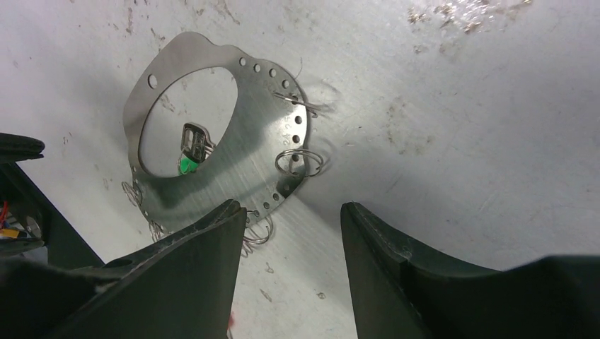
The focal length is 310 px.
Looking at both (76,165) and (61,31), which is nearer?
(61,31)

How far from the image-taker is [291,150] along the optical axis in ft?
0.528

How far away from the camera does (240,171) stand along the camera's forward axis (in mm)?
183

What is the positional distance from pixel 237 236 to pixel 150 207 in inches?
5.55

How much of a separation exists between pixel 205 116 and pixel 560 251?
0.180 metres

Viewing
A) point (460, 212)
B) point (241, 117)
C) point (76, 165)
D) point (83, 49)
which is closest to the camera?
point (460, 212)

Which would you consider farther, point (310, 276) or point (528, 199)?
point (310, 276)

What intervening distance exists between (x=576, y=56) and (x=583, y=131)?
24 millimetres

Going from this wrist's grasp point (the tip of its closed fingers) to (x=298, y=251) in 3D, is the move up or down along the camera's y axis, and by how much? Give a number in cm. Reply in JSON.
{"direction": "down", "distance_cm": 3.0}

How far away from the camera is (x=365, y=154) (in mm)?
142

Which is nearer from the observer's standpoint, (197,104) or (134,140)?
(197,104)

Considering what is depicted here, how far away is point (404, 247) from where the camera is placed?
3.38 inches

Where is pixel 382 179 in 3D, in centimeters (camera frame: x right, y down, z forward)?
(3.9, 0.5, 14.1)

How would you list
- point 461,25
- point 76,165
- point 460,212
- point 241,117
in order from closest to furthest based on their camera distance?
1. point 461,25
2. point 460,212
3. point 241,117
4. point 76,165

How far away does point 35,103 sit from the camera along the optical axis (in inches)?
11.24

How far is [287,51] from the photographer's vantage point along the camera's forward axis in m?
0.144

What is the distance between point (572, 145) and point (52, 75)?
0.343 meters

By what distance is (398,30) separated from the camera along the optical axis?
0.119 metres

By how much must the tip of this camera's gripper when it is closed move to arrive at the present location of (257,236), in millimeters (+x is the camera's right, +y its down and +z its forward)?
(-23, 25, 46)

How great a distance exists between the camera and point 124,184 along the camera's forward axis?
0.828 feet

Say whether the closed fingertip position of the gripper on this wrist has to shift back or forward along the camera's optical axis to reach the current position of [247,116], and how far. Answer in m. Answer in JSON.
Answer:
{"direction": "forward", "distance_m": 0.019}

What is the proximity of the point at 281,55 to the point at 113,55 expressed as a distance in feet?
0.440

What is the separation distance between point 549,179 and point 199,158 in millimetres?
177

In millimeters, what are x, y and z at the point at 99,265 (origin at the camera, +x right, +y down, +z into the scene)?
(-217, 106, 333)

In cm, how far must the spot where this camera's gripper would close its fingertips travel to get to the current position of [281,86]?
5.9

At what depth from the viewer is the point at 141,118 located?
214 millimetres

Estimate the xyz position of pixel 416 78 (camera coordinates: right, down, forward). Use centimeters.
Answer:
(4.7, -3.6, 12.1)
